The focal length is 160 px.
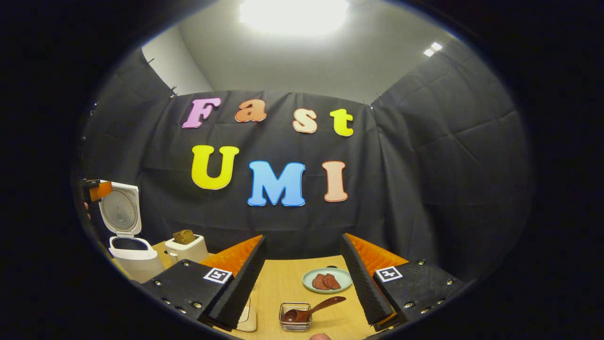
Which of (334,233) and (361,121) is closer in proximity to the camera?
(334,233)

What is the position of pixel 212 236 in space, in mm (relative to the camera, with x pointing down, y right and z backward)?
(421, -531, -702)

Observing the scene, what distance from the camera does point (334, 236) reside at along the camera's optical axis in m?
0.824

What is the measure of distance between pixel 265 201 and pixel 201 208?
410mm

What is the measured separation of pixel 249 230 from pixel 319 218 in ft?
1.343

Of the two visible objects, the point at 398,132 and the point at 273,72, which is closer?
the point at 398,132

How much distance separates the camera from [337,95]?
2.172m

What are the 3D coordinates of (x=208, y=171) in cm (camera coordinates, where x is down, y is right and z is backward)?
(-1.0, -57.1, -79.4)

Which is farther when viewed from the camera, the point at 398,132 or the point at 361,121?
the point at 361,121

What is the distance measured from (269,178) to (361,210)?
0.610 meters

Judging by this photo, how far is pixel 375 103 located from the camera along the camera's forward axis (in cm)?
113.0

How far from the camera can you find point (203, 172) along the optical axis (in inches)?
30.84

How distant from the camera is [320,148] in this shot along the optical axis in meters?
0.972

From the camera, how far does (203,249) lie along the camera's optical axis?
481 mm

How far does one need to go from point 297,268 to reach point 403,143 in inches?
39.80

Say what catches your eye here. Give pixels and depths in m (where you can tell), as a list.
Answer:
- wooden spoon (312, 310)
- cooker (132, 257)
- small clear chopstick holder (294, 318)
- toaster (187, 245): 0.387 m
- wooden table (287, 283): 0.436 m

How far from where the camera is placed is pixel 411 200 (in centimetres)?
68.9

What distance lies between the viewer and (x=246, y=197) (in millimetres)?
809
